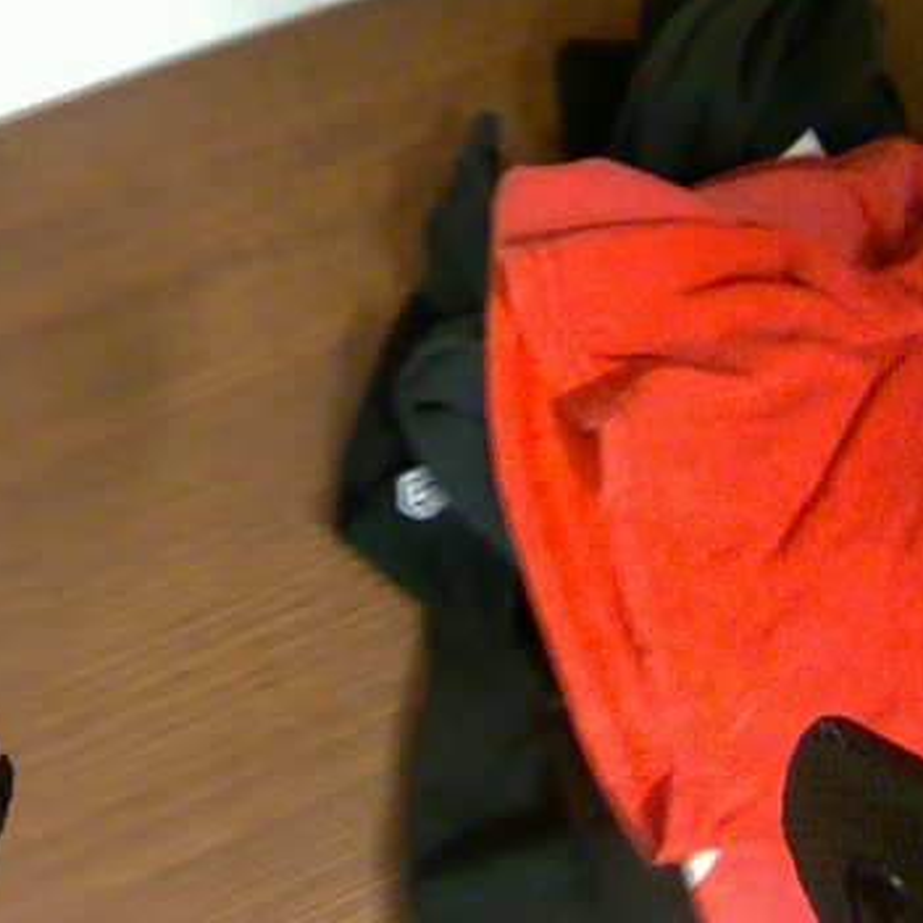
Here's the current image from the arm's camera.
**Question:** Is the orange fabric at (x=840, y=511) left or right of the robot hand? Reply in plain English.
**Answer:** The orange fabric at (x=840, y=511) lies to the gripper's right.

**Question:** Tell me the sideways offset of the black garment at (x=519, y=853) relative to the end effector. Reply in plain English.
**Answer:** Centering the tool tip on the black garment at (x=519, y=853) calls for a sideways translation of 0.04 m to the right.

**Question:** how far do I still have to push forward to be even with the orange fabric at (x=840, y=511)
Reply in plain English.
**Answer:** Looking down the gripper's axis, the fingertips are behind the orange fabric at (x=840, y=511) by 0.16 m.

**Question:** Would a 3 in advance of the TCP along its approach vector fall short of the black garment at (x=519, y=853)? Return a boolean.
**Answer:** True

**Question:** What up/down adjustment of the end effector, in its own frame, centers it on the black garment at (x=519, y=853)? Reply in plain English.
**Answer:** The up/down offset of the black garment at (x=519, y=853) from the tool axis, in the gripper's frame, is 0.15 m down.

